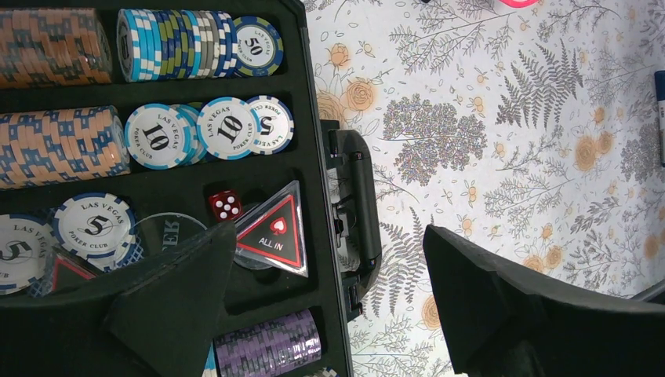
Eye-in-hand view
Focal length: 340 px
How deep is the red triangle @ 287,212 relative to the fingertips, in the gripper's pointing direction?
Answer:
Approximately 0.06 m
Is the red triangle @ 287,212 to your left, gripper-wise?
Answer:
Yes
